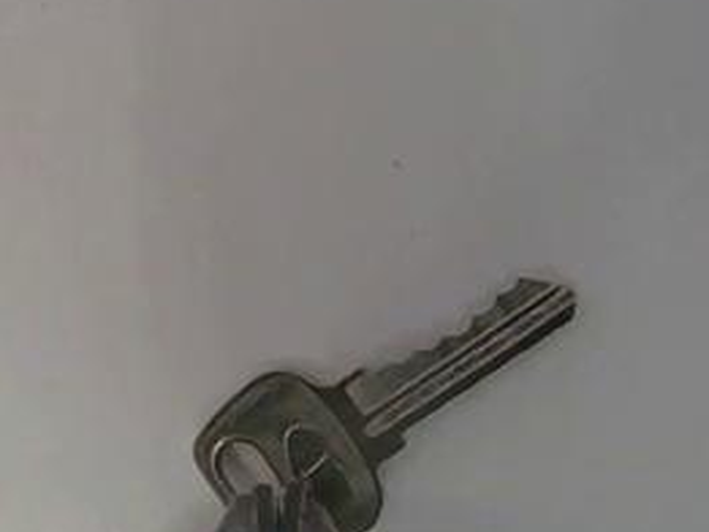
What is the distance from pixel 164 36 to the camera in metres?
0.153

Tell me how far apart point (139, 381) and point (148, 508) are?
0.018m

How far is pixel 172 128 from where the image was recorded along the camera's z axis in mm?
154

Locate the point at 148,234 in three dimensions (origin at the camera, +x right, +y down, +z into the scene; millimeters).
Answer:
(-28, -4, 156)

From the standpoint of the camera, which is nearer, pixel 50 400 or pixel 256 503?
pixel 256 503

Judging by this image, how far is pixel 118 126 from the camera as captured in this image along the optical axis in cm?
15.5

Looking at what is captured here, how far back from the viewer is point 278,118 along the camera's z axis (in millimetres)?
153

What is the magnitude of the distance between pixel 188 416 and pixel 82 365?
1.6 cm

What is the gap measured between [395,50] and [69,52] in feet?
0.139

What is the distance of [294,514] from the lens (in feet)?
0.440

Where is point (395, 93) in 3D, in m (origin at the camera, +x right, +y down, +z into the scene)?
(0.005, -0.021, 0.152)

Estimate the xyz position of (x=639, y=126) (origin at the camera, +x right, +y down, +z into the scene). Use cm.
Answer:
(3.5, -1.7, 15.0)

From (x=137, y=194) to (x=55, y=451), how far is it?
0.125ft

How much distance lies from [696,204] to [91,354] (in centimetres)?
8.2

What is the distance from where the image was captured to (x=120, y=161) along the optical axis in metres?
0.156

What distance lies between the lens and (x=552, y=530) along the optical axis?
0.514 feet

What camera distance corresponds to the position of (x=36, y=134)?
0.156 m

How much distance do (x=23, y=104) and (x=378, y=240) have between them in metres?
0.050

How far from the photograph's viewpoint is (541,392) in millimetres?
155
